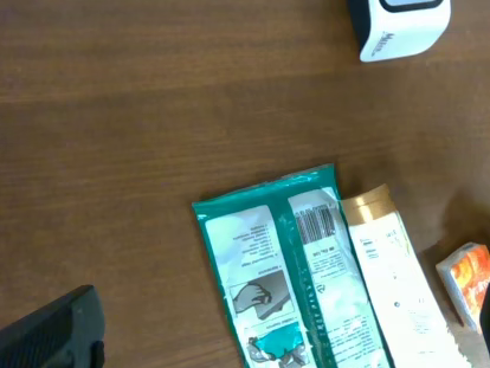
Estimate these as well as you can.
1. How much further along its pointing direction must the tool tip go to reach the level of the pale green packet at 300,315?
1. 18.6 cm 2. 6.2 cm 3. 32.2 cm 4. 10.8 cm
1.
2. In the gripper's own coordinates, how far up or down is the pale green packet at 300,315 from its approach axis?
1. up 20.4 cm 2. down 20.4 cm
2.
